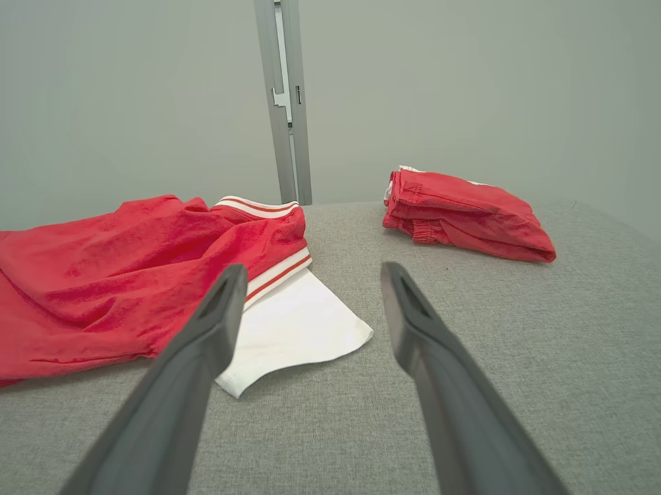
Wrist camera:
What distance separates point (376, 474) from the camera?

Looks like 18.6 centimeters.

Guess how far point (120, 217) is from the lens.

Approximately 39.3 centimeters.

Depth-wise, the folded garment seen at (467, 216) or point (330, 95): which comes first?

Should be the folded garment seen at (467, 216).

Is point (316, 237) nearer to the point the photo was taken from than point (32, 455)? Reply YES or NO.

NO

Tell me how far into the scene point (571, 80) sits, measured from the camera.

Roughly 69.4 centimeters from the viewpoint.

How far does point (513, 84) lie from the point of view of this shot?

Somewhere near 69.7 centimeters.

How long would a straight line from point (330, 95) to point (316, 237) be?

Just about 42.1 centimeters.

